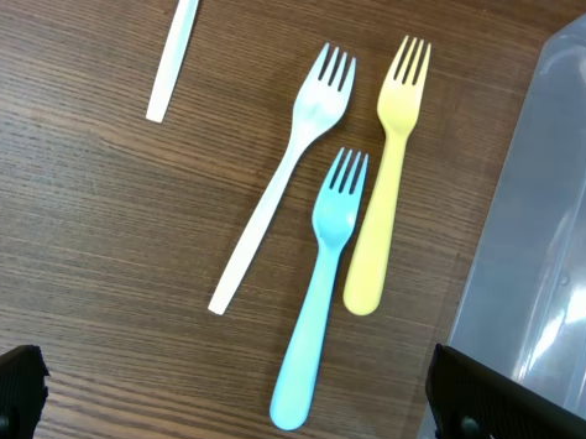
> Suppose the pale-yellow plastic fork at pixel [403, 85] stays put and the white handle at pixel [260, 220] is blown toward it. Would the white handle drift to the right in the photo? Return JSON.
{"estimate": "yes"}
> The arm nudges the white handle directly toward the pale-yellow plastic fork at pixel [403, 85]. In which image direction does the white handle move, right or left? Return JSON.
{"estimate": "right"}
